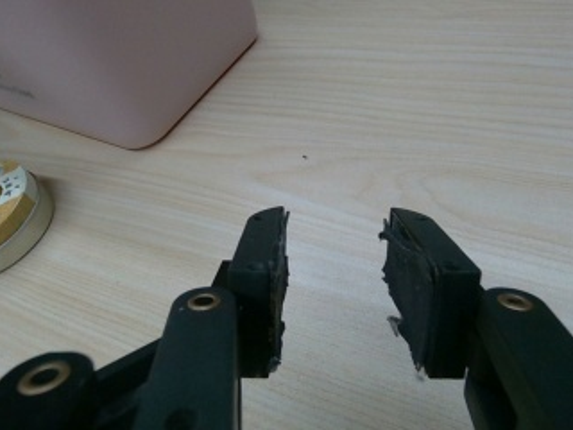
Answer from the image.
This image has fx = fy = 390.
the spot at (x=70, y=332) camera range: 18.1 centimeters
larger camera distance the spot at (x=326, y=20) or the spot at (x=158, y=122): the spot at (x=326, y=20)
depth at the spot at (x=444, y=296): 7.1 centimeters
